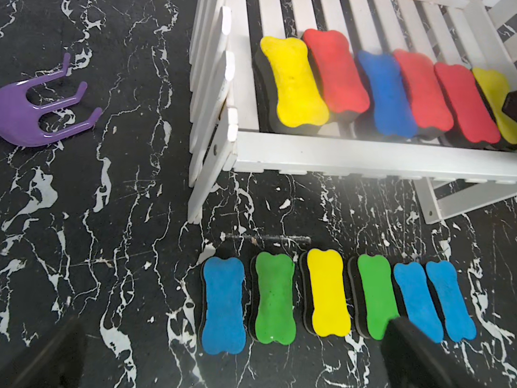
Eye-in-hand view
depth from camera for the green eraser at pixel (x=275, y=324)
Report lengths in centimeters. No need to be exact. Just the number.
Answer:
27
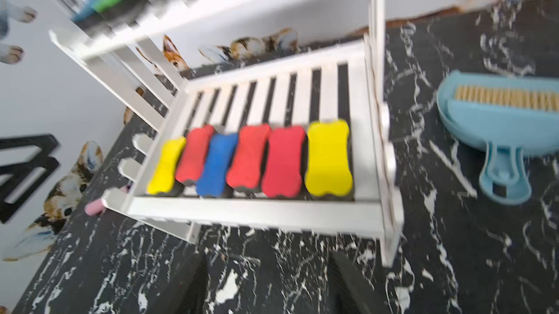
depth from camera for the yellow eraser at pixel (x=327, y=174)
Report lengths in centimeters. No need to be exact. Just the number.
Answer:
20
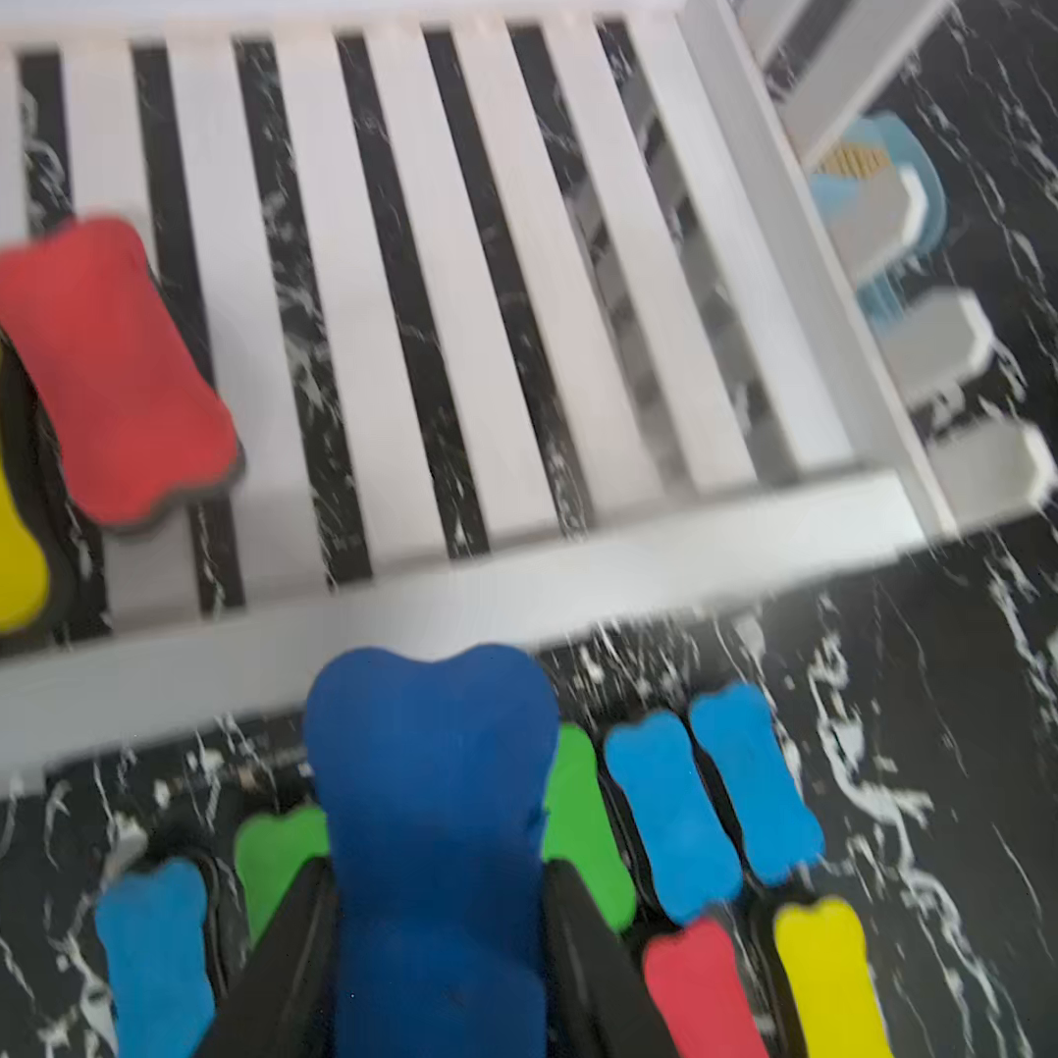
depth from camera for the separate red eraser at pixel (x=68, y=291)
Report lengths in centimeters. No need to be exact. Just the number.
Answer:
15
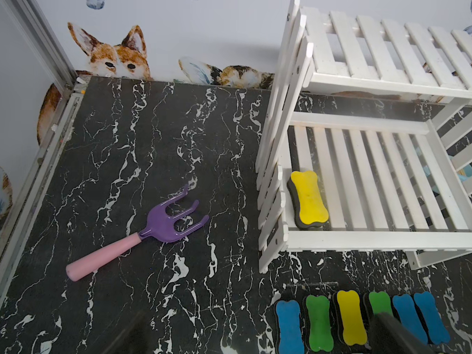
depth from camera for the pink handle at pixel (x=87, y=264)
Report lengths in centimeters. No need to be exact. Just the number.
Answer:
34
